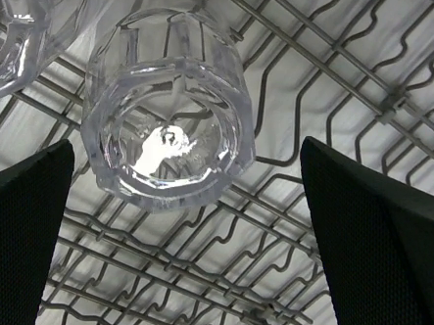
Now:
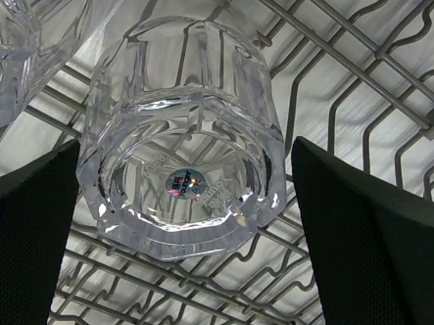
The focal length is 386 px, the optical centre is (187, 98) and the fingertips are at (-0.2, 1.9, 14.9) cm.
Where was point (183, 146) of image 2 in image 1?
[169, 111]
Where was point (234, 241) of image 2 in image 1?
[212, 194]
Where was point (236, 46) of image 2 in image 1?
[214, 35]
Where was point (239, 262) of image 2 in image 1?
[220, 245]
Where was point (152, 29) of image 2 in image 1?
[140, 20]
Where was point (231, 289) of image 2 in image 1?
[213, 273]
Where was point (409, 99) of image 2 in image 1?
[365, 88]
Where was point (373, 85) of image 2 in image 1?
[333, 76]
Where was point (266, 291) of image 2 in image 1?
[245, 274]
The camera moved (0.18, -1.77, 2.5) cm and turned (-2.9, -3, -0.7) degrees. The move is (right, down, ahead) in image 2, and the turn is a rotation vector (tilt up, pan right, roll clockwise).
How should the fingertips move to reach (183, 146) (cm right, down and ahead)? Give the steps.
In image 1: (169, 111)
Lens distortion: small
With the camera's turn undone = (169, 111) rotated by (2.9, 3, 0.7) degrees = (189, 91)
Shift in y = 91 - 146 = -55 px
Pixels from centre = 91 - 98 = -7 px
Depth = (focal length * move down - pixels from centre * move ahead) / shift = (386 * (-1.77) - (-7) * 2.5) / (-55) = (-683.22 - (-17.5)) / (-55) = -665.72 / (-55) = 12.1 cm
Right of the camera = (x - centre x) * depth / focal length = (183 - 187) * 12.1 / 386 = -0.1 cm
Down from the camera = (y - centre y) * depth / focal length = (146 - 98) * 12.1 / 386 = 1.5 cm
From the fingertips = (right, down, depth) - fingertips = (-0.1, 1.5, 12.1) - (-0.2, 1.9, 14.9) = (0.1, -0.4, -2.8) cm
If I closed now, would that point be between the fingertips? no
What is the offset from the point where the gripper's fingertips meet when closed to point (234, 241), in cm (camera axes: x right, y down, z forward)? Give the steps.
In image 1: (212, 194)
Lens distortion: small
With the camera's turn undone = (212, 194) rotated by (2.9, 3, 0.7) degrees = (231, 174)
Shift in y = 174 - 241 = -67 px
Pixels from centre = 174 - 98 = 76 px
Depth = (focal length * move down - pixels from centre * move ahead) / shift = (386 * (-1.77) - 76 * 2.5) / (-67) = (-683.22 - 190) / (-67) = -873.22 / (-67) = 13.0 cm
Right of the camera = (x - centre x) * depth / focal length = (234 - 187) * 13.0 / 386 = 1.6 cm
Down from the camera = (y - centre y) * depth / focal length = (241 - 98) * 13.0 / 386 = 4.8 cm
From the fingertips = (right, down, depth) - fingertips = (1.6, 4.8, 13.0) - (-0.2, 1.9, 14.9) = (1.8, 2.9, -1.9) cm
If I closed now, would that point be between the fingertips? maybe
